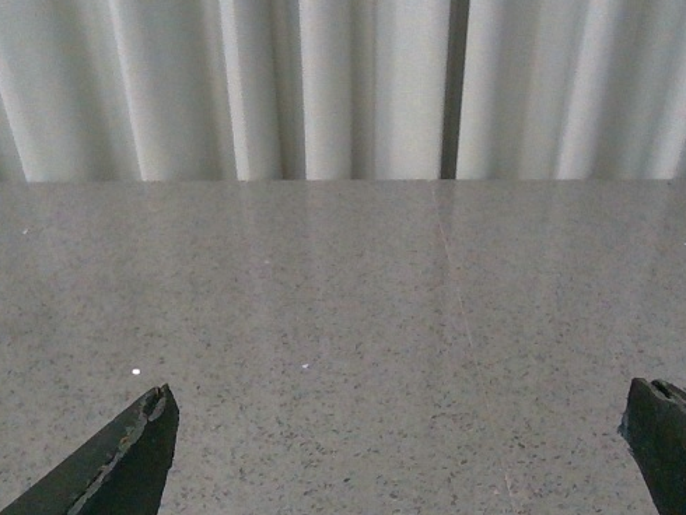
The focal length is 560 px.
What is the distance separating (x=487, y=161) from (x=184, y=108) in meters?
0.364

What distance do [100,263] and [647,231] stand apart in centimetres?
50.1

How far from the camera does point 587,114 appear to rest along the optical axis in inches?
24.83

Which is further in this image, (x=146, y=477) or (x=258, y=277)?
(x=258, y=277)

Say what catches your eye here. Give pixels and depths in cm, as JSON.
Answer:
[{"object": "curtain", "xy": [311, 59], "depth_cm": 61.2}]

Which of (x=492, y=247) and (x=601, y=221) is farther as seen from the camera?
(x=601, y=221)

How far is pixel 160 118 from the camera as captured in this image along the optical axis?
65.3 centimetres

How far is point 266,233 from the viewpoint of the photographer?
0.532 meters

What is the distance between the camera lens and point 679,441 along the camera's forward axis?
8.5 cm

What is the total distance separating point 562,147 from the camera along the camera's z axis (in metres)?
0.657

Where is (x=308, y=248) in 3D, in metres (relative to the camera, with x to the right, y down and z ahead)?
(-0.031, -0.008, 0.501)

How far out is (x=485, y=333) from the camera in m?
0.382

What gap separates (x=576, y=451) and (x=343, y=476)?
0.123 m

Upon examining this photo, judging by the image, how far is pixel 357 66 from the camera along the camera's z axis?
0.635 m

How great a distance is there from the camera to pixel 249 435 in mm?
301

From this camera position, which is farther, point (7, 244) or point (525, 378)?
point (7, 244)

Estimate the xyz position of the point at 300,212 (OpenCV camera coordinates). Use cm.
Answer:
(-4.4, -4.6, 57.6)

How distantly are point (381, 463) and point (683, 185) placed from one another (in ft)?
1.773
